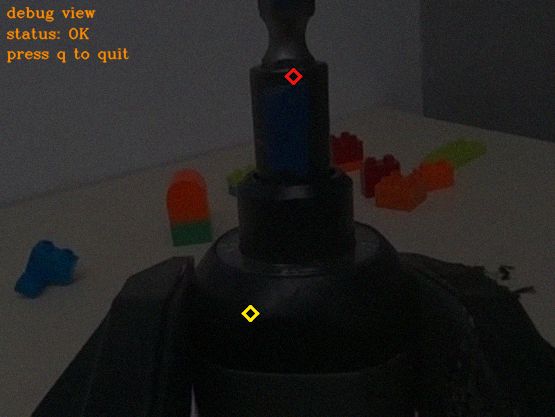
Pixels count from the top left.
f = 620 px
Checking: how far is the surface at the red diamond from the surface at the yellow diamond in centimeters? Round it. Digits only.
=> 3
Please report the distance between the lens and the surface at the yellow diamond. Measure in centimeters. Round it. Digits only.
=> 8
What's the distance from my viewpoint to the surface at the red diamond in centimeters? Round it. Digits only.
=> 8
